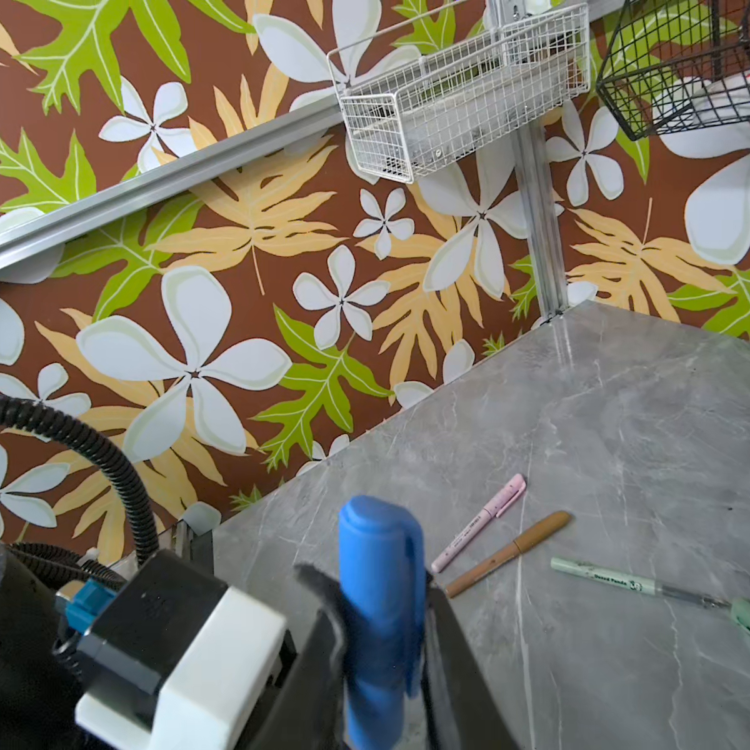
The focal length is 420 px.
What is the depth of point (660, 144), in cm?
51.1
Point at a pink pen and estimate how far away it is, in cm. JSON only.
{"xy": [516, 485], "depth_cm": 46.1}
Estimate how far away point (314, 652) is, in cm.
7.3
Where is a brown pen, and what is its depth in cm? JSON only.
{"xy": [558, 519], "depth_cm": 41.0}
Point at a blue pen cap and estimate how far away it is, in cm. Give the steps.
Pixel: (383, 576)
Edge pixels: (346, 623), (423, 621)
Apparent span = √((423 - 346)² + (623 - 621)²) = 77 px
Real span ≈ 1.5 cm
Depth = focal length × real span / apparent span = 420 × 1.5 / 77 = 8.2 cm
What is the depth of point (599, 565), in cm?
37.0
